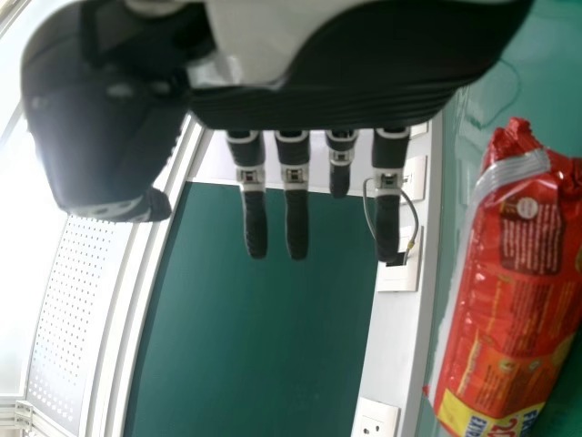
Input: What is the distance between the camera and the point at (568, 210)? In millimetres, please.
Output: 89 mm.
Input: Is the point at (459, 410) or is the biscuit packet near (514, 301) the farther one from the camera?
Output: The point at (459, 410).
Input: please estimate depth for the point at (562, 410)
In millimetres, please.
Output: 106 mm.
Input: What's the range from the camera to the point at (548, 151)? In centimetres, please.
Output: 11.1 cm.
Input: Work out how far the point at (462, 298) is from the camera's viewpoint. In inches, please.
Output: 4.8 in.
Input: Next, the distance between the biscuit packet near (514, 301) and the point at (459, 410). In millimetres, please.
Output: 58 mm.
